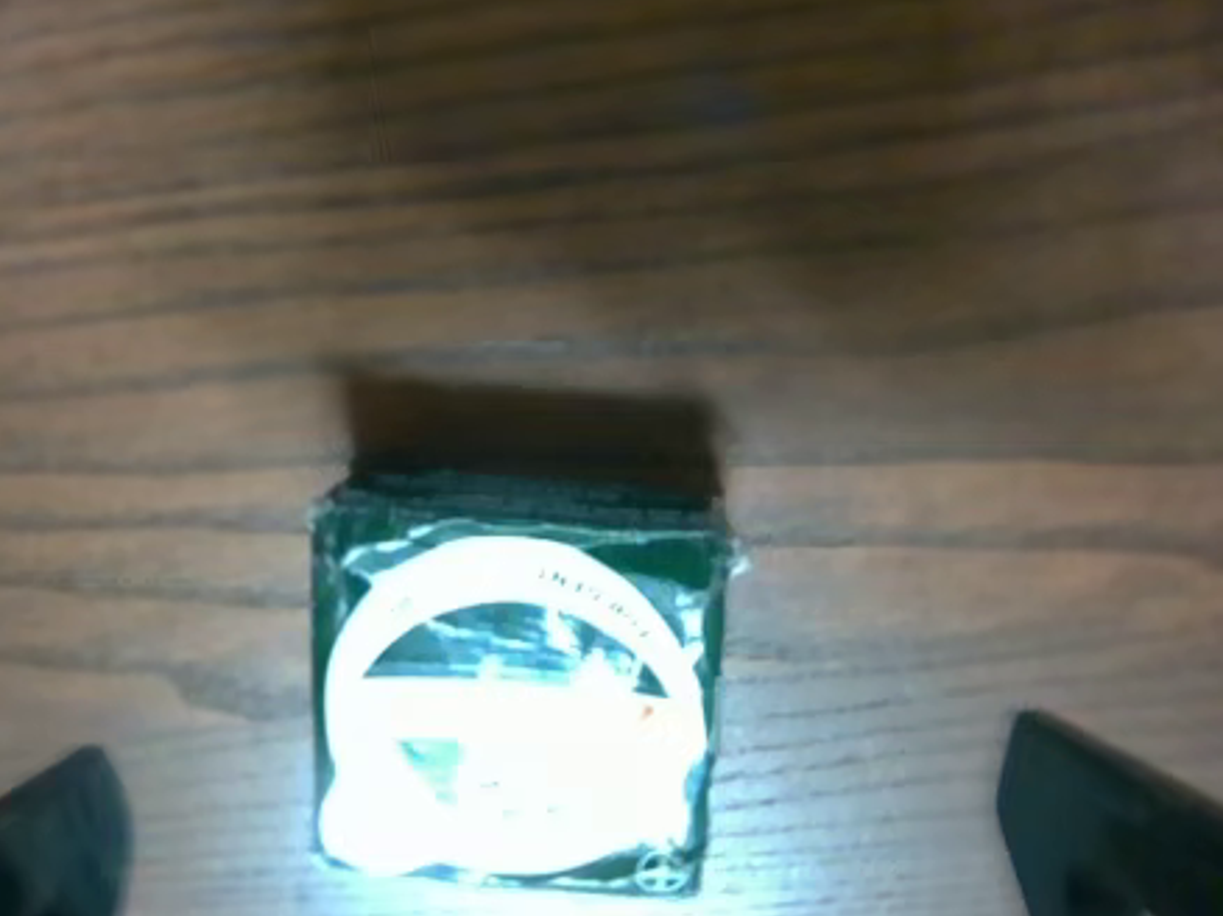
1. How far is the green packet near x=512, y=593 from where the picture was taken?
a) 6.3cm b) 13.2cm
b
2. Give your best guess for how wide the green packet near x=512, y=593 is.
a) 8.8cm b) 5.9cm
b
